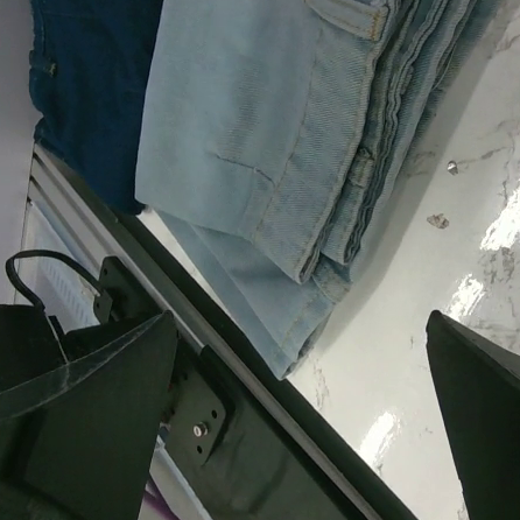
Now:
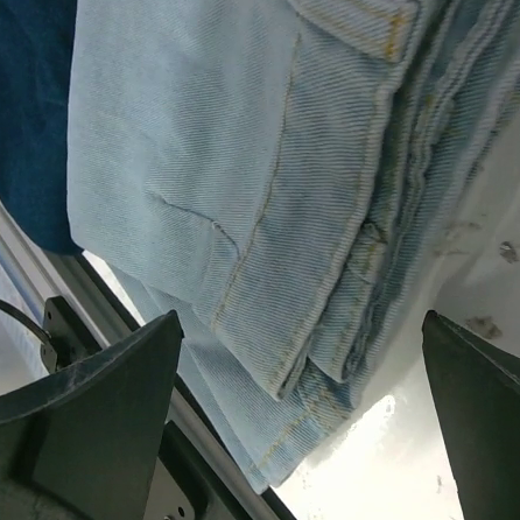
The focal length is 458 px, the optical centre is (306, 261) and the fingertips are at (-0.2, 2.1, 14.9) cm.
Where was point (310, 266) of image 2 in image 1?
[325, 179]
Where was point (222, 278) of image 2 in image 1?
[260, 205]
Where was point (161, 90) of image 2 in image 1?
[220, 78]
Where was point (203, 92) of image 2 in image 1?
[251, 77]
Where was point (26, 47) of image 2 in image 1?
[109, 54]
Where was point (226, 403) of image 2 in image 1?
[258, 301]
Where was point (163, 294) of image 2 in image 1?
[211, 231]
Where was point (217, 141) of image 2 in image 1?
[260, 111]
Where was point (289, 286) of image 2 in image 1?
[310, 195]
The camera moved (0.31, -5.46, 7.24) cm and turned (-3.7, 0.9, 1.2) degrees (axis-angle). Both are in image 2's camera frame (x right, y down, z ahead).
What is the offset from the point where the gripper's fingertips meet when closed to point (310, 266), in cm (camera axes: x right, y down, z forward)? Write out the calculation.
In image 1: (325, 179)
Lens distortion: small
With the camera's turn undone = (325, 179) rotated by (3.7, -0.9, -1.2) degrees = (316, 148)
Shift in y = 148 − 266 = -118 px
Pixels from centre = 148 − 261 = -113 px
Depth = (focal length × move down − pixels from centre × move ahead) ÷ shift = (458 × (-5.46) − (-113) × 7.24) ÷ (-118) = (-2500.68 − (-818.12)) ÷ (-118) = -1682.56 ÷ (-118) = 14.3 cm
Right of the camera = (x − centre x) × depth ÷ focal length = (310 − 306) × 14.3 ÷ 458 = 0.1 cm
Down from the camera = (y − centre y) × depth ÷ focal length = (266 − 261) × 14.3 ÷ 458 = 0.2 cm
From the fingertips = (right, down, depth) − fingertips = (0.1, 0.2, 14.3) − (-0.2, 2.1, 14.9) = (0.3, -1.9, -0.6) cm
Would closing now pinch that exact spot? maybe
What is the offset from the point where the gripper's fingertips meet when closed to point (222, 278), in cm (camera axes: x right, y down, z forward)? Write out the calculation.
In image 1: (260, 205)
Lens distortion: small
With the camera's turn undone = (260, 205) rotated by (3.7, -0.9, -1.2) degrees = (251, 176)
Shift in y = 176 − 278 = -102 px
Pixels from centre = 176 − 261 = -85 px
Depth = (focal length × move down − pixels from centre × move ahead) ÷ shift = (458 × (-5.46) − (-85) × 7.24) ÷ (-102) = (-2500.68 − (-615.4)) ÷ (-102) = -1885.28 ÷ (-102) = 18.5 cm
Right of the camera = (x − centre x) × depth ÷ focal length = (222 − 306) × 18.5 ÷ 458 = -3.4 cm
Down from the camera = (y − centre y) × depth ÷ focal length = (278 − 261) × 18.5 ÷ 458 = 0.7 cm
From the fingertips = (right, down, depth) − fingertips = (-3.4, 0.7, 18.5) − (-0.2, 2.1, 14.9) = (-3.2, -1.4, 3.6) cm
Would closing now pinch that exact spot? no
